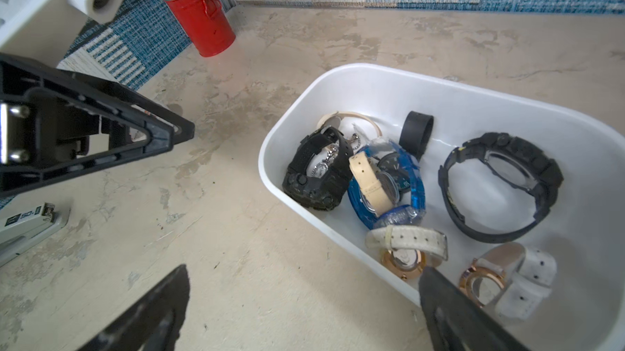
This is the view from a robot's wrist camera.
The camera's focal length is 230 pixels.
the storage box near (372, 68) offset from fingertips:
7.0 cm right; 4.9 cm up; 19.9 cm forward
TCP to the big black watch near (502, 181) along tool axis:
11.7 cm
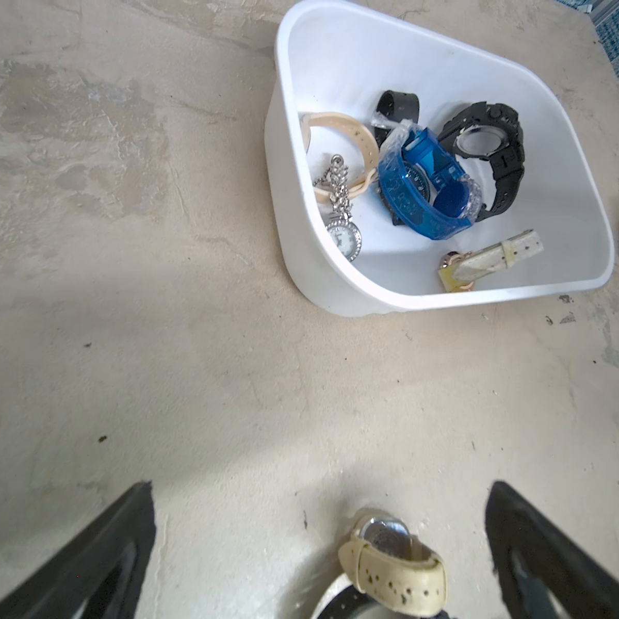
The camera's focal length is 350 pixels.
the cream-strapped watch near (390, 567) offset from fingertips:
2.7 cm right; 6.4 cm down; 1.6 cm forward
